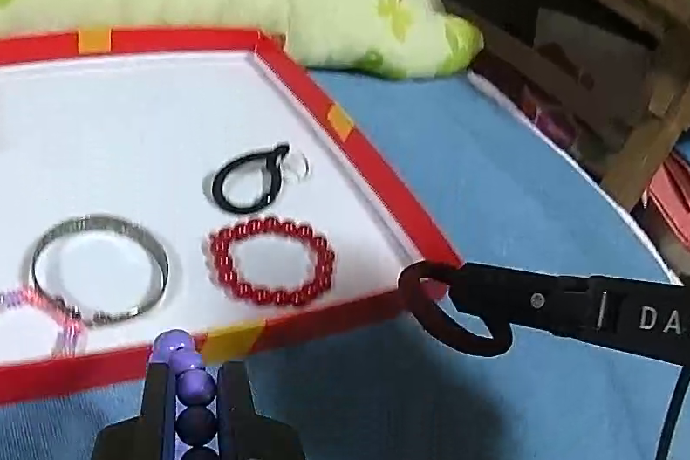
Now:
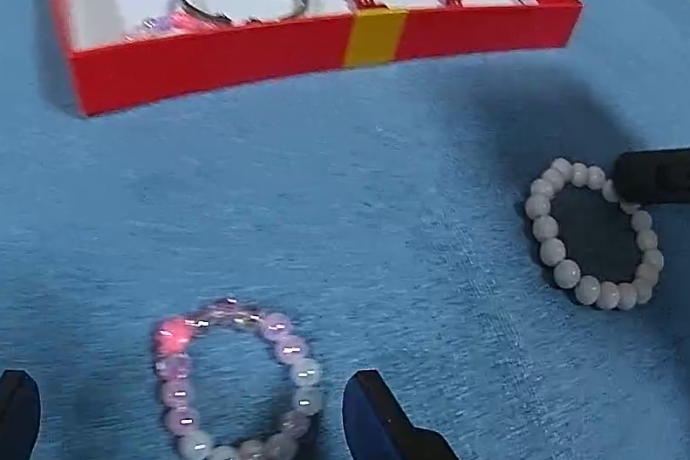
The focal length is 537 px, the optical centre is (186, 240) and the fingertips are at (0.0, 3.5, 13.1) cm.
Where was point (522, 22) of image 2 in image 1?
[392, 312]
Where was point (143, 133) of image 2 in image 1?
out of view
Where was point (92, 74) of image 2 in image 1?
out of view
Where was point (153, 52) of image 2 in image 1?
out of view
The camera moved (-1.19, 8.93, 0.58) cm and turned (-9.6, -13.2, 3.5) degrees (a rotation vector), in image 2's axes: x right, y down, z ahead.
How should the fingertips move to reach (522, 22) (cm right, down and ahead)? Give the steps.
Match in image 1: (392, 312)
Lens distortion: too large to triangulate
Depth by eye ≈ 20.9 cm
Right of the camera ≈ 16.5 cm
Down from the camera ≈ -10.7 cm
Offset = (right, down, depth) − fingertips = (16.5, -10.7, 20.9) − (0.0, 3.5, 13.1) = (16.5, -14.2, 7.8) cm
Between the fingers? no
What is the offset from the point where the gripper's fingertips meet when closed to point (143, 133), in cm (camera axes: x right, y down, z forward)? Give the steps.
Match in image 1: out of view, so can't triangulate
Depth by eye ≈ 19.8 cm
Right of the camera = (x − centre x) × depth ÷ focal length = (143 − 186) × 19.8 ÷ 537 = -1.6 cm
Down from the camera = (y − centre y) × depth ÷ focal length = (133 − 240) × 19.8 ÷ 537 = -3.9 cm
Offset = (right, down, depth) − fingertips = (-1.6, -3.9, 19.8) − (0.0, 3.5, 13.1) = (-1.6, -7.4, 6.7) cm
Between the fingers? no
